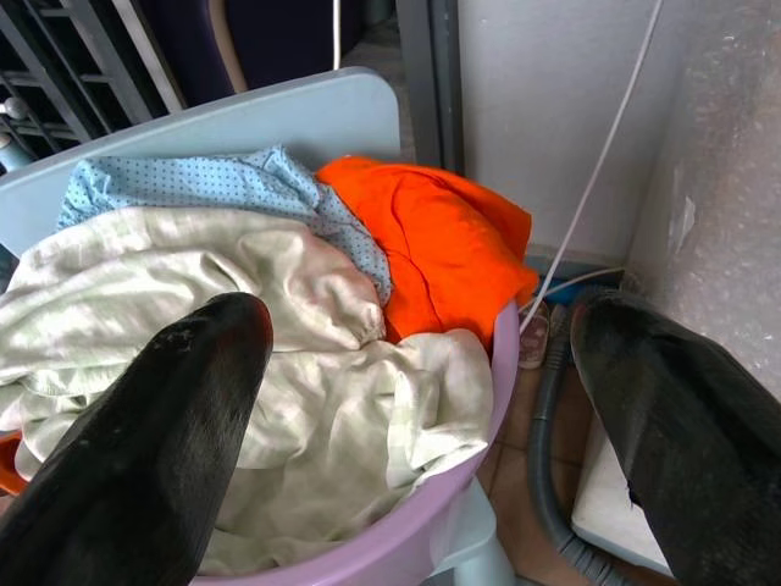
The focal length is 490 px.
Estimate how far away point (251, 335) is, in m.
0.09
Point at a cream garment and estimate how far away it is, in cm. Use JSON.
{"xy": [359, 415], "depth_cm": 31.1}
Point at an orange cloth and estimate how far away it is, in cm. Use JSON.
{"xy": [452, 237], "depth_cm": 35.2}
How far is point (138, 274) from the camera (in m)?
0.30
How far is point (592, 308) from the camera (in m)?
0.10
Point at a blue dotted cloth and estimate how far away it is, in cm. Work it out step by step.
Position in the image: (266, 182)
Opposite edges: (76, 166), (370, 234)
Apparent size = √((370 - 76)² + (234 - 166)²) = 302 px
Actual size ≈ 23.2 cm
Depth = focal length · actual size / apparent size = 490 · 23.2 / 302 = 37.6 cm
